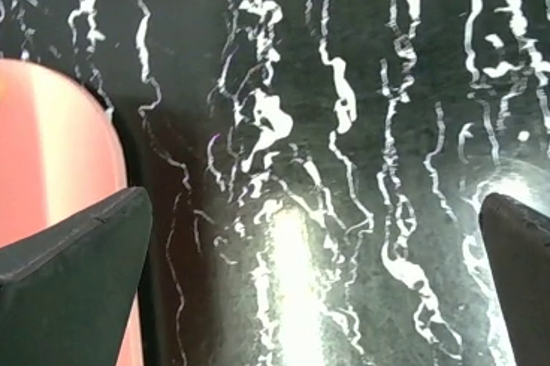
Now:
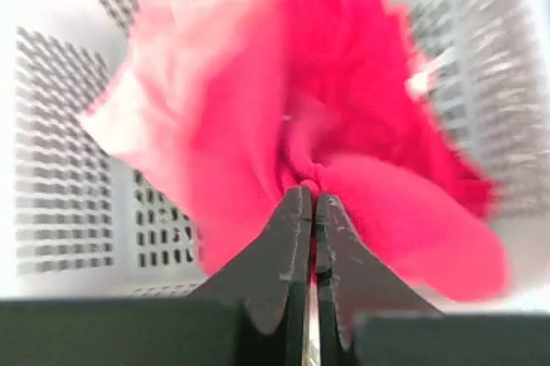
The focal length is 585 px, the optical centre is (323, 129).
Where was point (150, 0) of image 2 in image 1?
out of view
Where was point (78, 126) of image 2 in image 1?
out of view
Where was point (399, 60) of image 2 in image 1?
out of view
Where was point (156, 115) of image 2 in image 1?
out of view
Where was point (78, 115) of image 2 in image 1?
out of view
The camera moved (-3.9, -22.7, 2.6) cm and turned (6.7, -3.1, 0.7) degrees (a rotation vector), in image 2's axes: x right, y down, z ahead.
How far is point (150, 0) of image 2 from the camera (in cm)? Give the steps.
Same point in image 1: out of view, so can't triangulate
Estimated depth ≈ 41.4 cm
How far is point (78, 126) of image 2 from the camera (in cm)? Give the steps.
Same point in image 1: out of view, so can't triangulate
Estimated depth ≈ 42.5 cm
